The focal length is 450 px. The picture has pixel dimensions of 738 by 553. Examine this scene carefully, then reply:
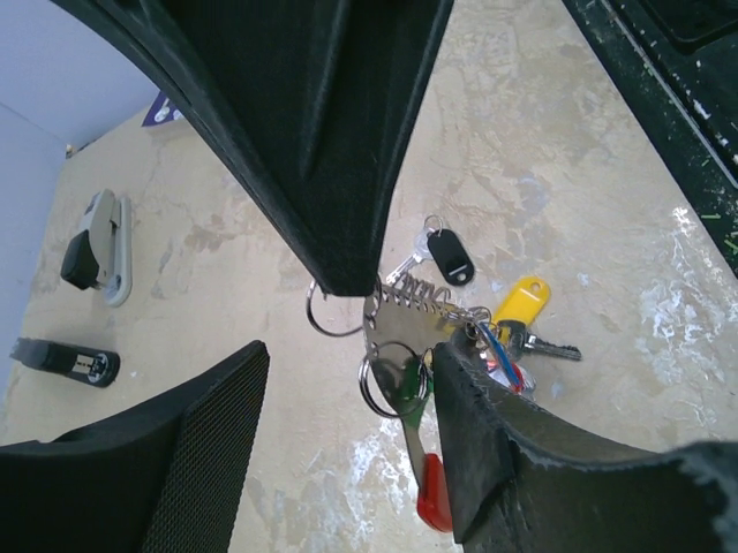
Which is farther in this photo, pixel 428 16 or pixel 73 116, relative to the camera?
pixel 73 116

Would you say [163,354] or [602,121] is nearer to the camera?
[602,121]

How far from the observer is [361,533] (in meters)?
0.279

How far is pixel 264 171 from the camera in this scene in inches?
3.87

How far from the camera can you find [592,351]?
259 millimetres

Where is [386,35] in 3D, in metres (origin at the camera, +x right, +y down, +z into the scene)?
(0.003, -0.057, 0.103)

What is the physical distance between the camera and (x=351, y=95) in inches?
4.10

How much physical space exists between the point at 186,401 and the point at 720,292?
0.273 metres

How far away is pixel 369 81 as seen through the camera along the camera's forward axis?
0.346ft

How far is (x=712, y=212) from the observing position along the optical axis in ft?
0.872

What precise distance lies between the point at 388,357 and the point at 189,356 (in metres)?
0.327

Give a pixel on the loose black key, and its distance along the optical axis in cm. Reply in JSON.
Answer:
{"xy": [450, 257], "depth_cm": 32.0}

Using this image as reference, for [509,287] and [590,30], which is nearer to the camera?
[509,287]

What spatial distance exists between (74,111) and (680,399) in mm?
841

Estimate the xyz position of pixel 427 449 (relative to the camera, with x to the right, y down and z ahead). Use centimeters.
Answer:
(3.3, 10.6, 28.0)

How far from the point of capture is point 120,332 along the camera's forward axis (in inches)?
18.48

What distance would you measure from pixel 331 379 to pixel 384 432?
5.8 centimetres

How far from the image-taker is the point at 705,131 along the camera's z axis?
11.00 inches
